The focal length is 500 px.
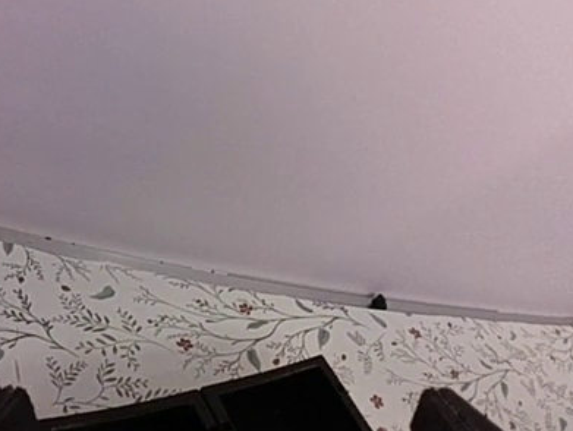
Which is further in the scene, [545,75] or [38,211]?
[545,75]

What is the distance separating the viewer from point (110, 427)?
0.288 metres

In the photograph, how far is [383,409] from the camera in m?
0.501

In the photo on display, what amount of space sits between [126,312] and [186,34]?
26.2cm

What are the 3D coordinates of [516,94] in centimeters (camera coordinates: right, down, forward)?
(26.3, -12.9, 51.5)

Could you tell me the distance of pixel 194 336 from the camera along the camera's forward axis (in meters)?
0.471

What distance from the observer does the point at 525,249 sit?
704 mm

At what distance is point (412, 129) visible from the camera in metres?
0.513

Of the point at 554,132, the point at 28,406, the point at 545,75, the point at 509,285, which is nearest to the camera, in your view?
the point at 28,406

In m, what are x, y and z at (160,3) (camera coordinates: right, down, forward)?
(-0.100, -0.172, 0.370)

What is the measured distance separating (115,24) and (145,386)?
30.8 centimetres

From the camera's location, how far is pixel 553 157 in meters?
0.594

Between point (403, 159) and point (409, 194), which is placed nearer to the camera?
point (403, 159)

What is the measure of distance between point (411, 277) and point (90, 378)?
44.5 centimetres

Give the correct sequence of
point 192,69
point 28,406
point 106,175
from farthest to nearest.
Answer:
point 106,175, point 192,69, point 28,406

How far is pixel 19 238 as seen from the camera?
1.546 feet

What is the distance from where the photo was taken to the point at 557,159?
1.963 feet

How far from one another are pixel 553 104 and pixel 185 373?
505 millimetres

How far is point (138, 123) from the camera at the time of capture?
43.7 centimetres

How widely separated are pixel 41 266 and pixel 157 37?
0.805 feet

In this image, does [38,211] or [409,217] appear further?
[409,217]

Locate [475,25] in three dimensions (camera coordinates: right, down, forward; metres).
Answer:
(0.192, -0.182, 0.449)

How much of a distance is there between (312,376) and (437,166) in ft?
0.921
